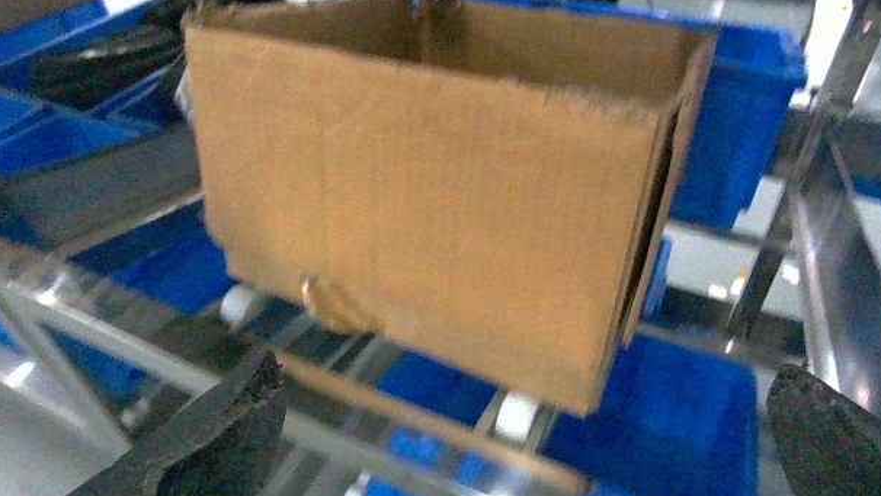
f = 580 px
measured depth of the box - 33 cm.
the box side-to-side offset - Left: 3 cm.
